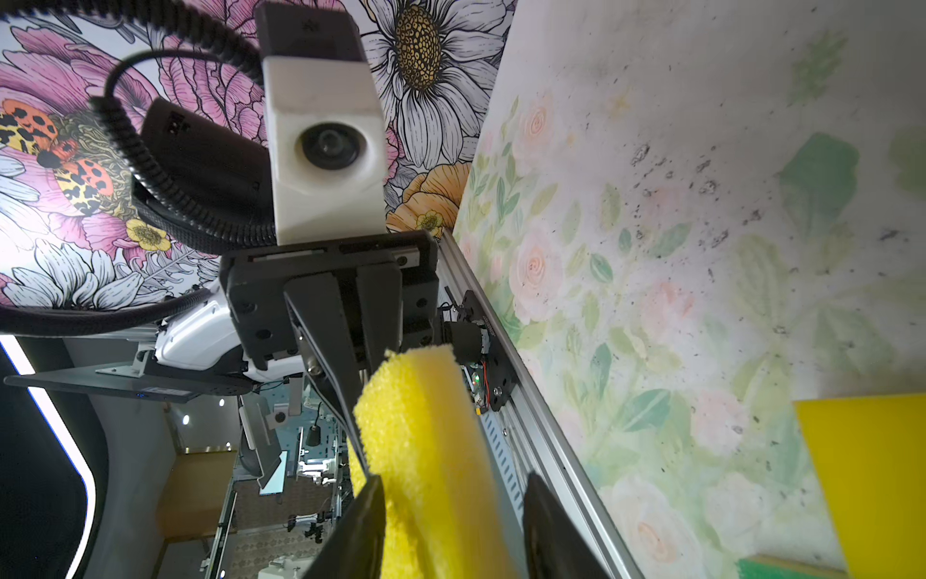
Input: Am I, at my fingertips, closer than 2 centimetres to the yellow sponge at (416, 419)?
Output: No.
